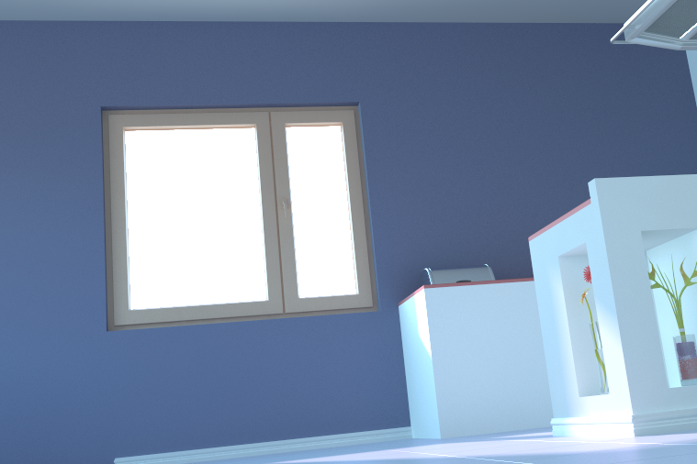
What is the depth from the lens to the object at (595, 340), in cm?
276.6
